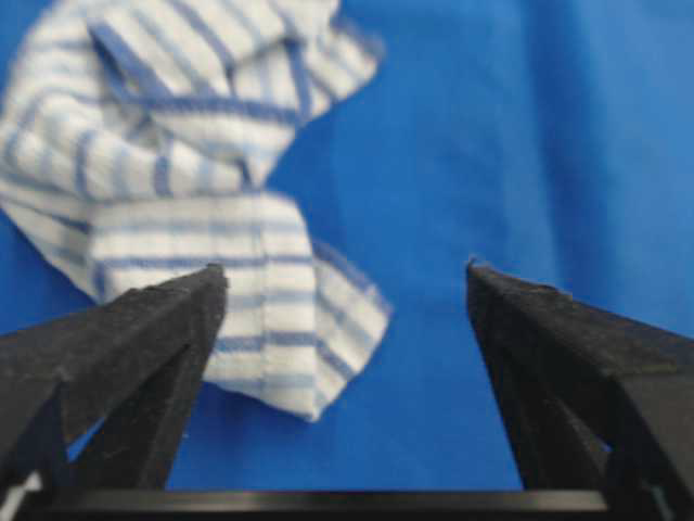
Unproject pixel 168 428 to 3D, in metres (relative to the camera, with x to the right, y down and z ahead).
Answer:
(-0.032, 0.033, 0.133)

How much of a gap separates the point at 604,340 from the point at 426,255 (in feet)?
0.556

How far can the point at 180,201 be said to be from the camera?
25.3 cm

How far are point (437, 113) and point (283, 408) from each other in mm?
150

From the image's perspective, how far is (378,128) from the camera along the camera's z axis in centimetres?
30.2

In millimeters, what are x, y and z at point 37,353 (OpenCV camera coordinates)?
(-44, 15, 102)

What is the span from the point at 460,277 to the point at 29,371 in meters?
0.197

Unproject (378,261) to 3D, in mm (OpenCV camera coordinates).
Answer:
(17, 2, 272)

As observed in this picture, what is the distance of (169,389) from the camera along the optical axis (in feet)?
0.450

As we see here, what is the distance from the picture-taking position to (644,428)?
8.6cm

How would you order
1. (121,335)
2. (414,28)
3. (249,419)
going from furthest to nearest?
(414,28), (249,419), (121,335)

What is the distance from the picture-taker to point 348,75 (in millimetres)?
312

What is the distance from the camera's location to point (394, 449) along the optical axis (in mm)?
239

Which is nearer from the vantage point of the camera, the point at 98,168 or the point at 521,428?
the point at 521,428

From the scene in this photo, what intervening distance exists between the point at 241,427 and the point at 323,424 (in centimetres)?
2.9

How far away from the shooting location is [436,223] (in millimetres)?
280

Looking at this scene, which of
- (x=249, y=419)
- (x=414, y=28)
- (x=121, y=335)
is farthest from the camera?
(x=414, y=28)

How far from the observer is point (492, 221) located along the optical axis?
0.921ft

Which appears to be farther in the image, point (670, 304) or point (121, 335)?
point (670, 304)

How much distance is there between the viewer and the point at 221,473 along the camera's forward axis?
0.771ft

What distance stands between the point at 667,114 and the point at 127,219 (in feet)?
0.772

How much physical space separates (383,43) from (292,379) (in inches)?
6.77

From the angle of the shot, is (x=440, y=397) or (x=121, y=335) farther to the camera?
(x=440, y=397)
